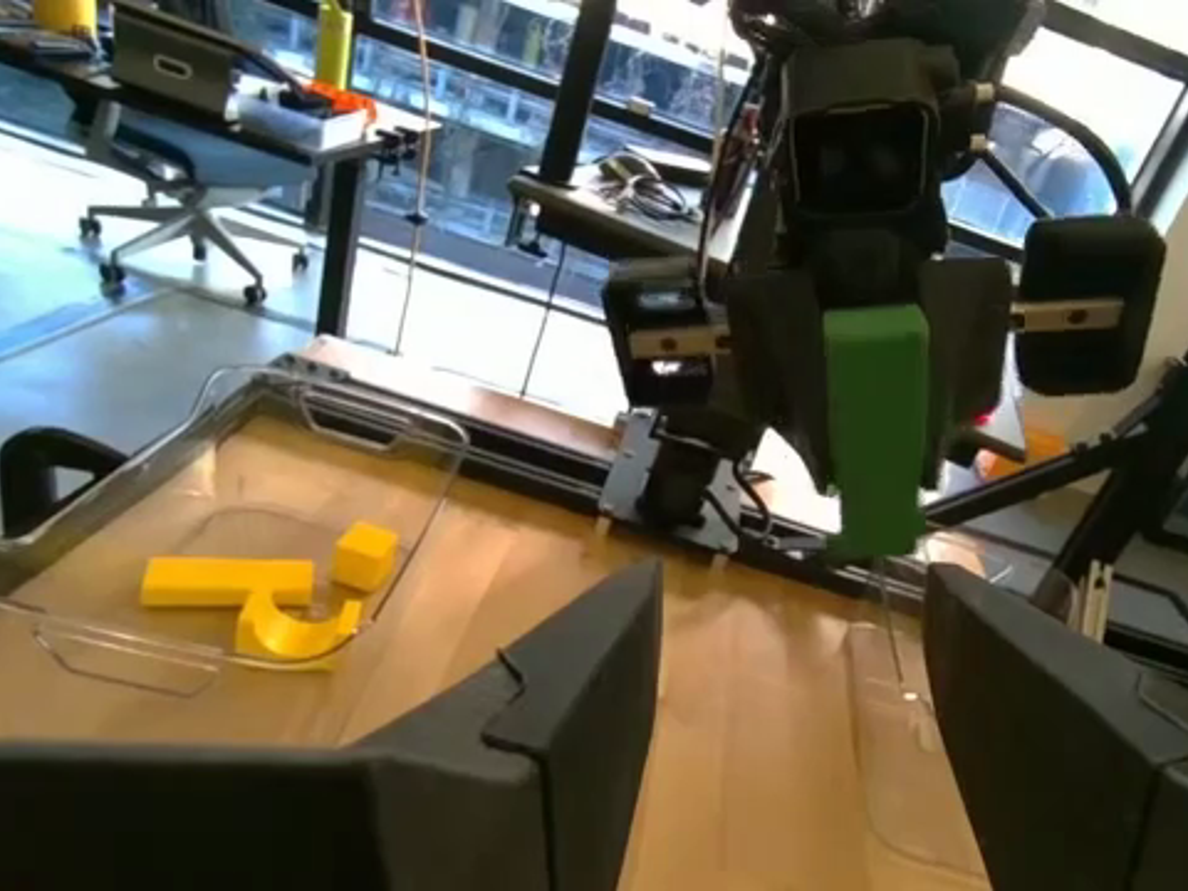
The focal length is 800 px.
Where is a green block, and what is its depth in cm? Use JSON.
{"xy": [874, 337], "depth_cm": 21.8}
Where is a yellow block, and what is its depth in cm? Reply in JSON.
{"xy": [189, 582], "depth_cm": 49.4}
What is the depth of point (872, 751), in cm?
58.2
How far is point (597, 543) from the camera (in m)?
0.694
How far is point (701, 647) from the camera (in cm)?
62.2
